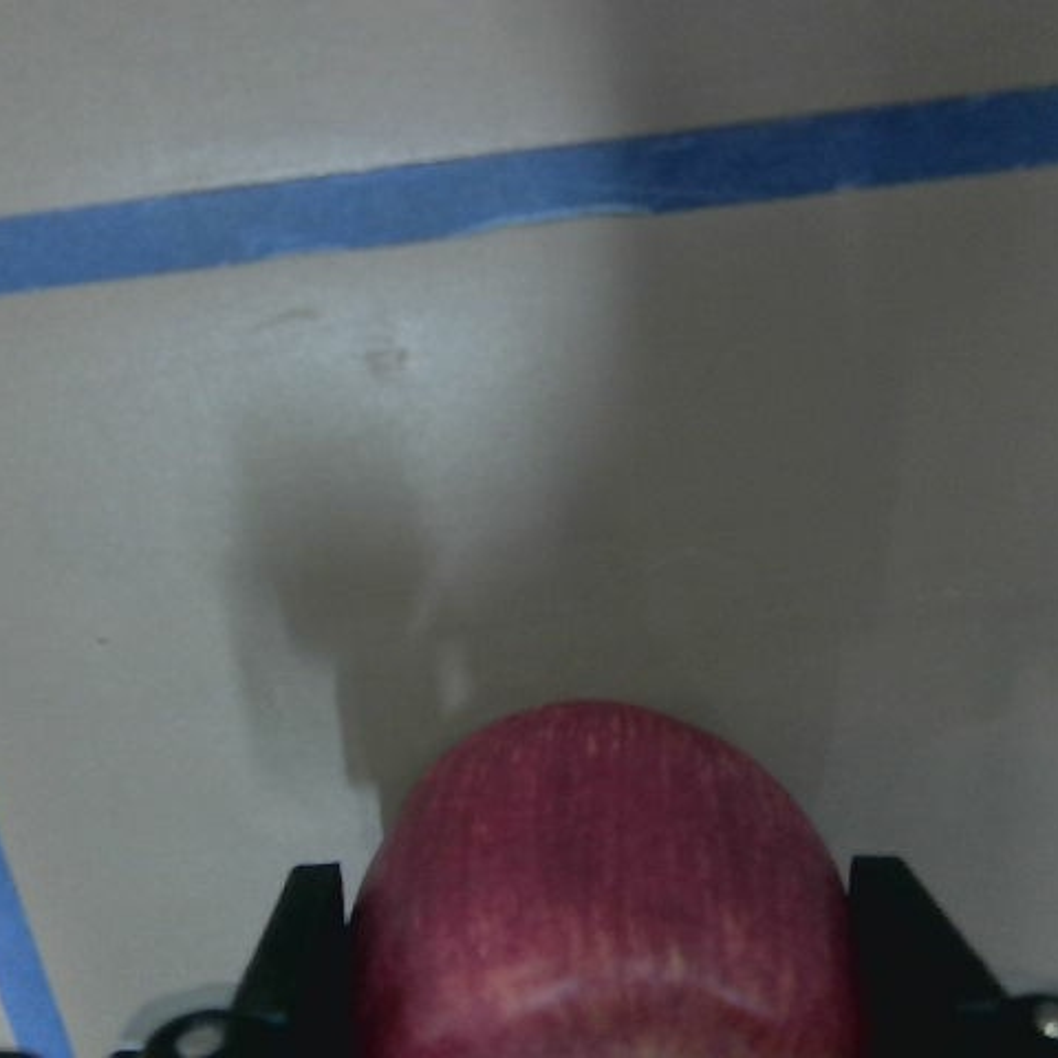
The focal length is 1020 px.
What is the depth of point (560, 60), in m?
0.130
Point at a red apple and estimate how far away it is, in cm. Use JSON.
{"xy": [598, 882], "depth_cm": 13.0}
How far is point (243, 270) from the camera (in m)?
0.139
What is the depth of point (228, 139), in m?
0.134
